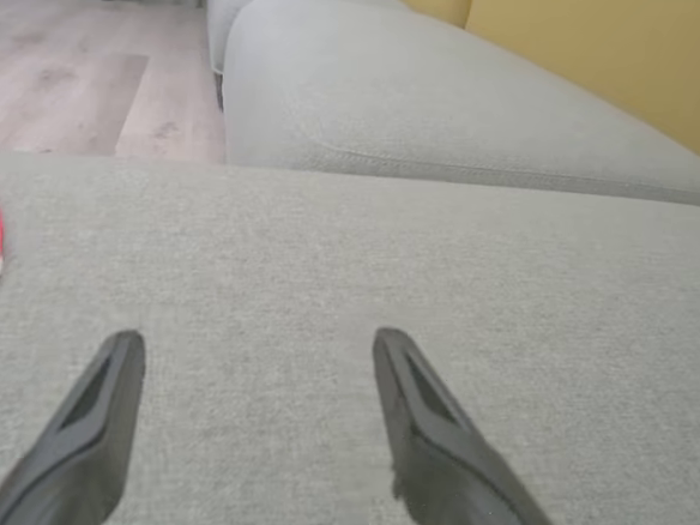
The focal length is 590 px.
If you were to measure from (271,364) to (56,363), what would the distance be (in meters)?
0.079

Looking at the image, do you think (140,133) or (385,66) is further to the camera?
(140,133)

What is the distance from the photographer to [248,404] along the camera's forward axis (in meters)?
0.199

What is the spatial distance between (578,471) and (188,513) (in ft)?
0.432

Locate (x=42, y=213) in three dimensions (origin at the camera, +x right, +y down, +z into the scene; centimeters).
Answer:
(-16.0, -2.6, 28.7)

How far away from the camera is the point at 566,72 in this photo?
1.223 m

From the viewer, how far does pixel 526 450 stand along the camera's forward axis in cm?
21.0

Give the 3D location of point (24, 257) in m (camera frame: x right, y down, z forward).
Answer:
(-0.148, -0.003, 0.247)

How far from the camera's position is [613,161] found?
0.710 meters

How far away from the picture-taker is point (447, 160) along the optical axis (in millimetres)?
645

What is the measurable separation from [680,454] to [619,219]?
0.771 feet

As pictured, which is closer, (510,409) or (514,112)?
(510,409)

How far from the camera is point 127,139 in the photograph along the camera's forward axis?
144.0cm

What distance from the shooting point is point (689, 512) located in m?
0.204

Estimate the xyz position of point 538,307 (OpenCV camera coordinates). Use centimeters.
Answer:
(8.7, 2.2, 29.3)

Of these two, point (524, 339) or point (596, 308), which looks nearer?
point (524, 339)

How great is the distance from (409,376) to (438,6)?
6.314 feet

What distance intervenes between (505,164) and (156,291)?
500 mm

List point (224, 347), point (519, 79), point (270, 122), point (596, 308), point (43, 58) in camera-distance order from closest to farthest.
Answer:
point (224, 347)
point (596, 308)
point (270, 122)
point (519, 79)
point (43, 58)

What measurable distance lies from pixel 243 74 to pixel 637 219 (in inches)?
32.16

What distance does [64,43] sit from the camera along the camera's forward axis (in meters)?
2.219

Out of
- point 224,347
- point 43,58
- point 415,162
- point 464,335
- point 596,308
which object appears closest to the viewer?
point 224,347

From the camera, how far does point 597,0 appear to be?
1162mm
